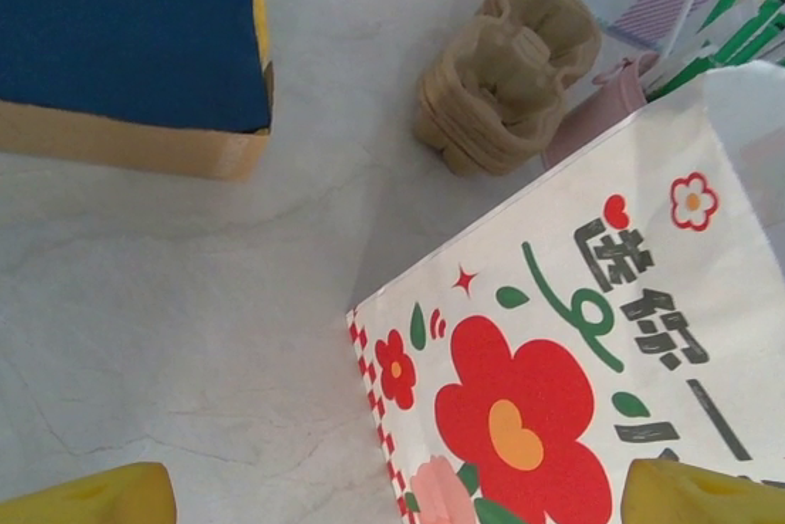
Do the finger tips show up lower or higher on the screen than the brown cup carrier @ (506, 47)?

Lower

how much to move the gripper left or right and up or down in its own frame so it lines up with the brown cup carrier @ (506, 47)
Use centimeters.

Right by 9.1 centimeters; up by 4.5 centimeters

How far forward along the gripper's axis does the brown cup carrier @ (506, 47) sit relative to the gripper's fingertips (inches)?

16.2 inches

